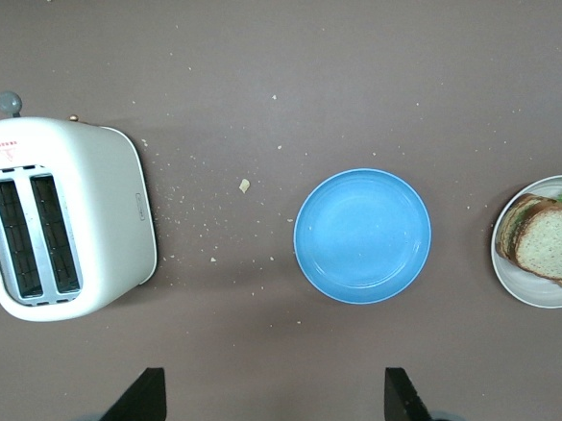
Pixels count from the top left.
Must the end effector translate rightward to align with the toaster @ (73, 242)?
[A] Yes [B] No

B

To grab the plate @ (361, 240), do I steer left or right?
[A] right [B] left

A

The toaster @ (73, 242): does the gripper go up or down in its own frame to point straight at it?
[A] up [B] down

A

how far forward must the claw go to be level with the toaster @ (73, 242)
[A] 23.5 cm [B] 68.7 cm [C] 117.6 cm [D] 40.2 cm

A

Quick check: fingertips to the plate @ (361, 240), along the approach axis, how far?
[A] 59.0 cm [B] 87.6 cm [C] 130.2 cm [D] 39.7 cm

D

